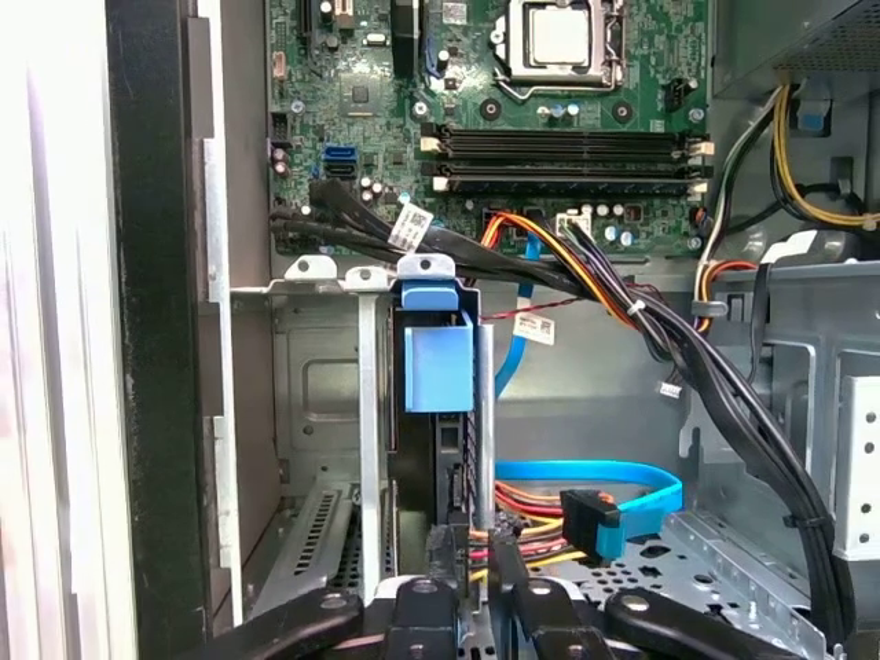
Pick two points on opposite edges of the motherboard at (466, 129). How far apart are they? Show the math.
Physical size ≈ 24.1 cm
Edges: (270, 129), (704, 129)
Size in pixels = 704 - 270 = 434 px
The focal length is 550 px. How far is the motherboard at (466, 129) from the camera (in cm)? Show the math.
Distance = focal length * physical size / size in pixels = 550 * 24.1 / 434 = 30.5 cm
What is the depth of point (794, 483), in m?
0.208
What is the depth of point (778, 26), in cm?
26.2
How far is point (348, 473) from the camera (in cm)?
31.9
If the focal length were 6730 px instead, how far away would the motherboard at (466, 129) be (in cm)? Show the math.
Distance = focal length * physical size / size in pixels = 6730 * 24.1 / 434 = 373.7 cm
